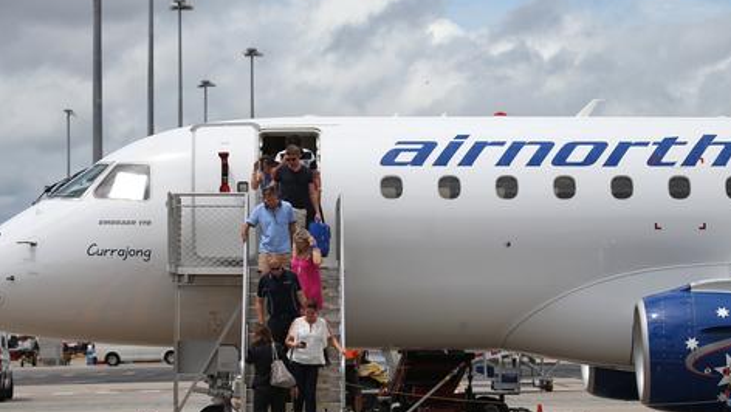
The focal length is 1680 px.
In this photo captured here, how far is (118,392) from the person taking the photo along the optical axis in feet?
149

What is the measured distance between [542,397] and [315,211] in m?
19.5

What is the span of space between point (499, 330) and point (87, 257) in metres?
5.58

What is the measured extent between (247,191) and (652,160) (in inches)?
216

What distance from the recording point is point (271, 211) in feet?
67.4

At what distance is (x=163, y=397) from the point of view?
41757mm

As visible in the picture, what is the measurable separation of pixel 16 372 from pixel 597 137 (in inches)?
2090

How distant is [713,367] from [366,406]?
29.9 feet

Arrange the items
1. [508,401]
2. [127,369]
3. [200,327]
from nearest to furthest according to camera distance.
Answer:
[200,327]
[508,401]
[127,369]

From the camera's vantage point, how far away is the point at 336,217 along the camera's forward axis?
71.4ft

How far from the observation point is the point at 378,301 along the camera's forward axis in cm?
2236

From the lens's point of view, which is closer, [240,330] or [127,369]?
[240,330]

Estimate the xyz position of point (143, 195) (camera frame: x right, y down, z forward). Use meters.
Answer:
(-2.95, -0.13, 22.34)

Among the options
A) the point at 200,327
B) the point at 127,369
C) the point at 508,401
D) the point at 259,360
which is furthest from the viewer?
the point at 127,369

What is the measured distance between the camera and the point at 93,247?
870 inches

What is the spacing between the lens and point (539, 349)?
75.0ft

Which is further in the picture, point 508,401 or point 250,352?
point 508,401

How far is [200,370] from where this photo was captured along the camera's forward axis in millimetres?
22234

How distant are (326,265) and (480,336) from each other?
256cm

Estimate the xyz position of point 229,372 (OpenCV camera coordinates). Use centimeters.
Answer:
(-179, 219, 2215)

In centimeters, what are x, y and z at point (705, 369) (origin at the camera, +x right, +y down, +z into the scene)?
(419, 201, 2062)

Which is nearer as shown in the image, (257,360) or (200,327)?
(257,360)

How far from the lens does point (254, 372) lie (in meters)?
19.2
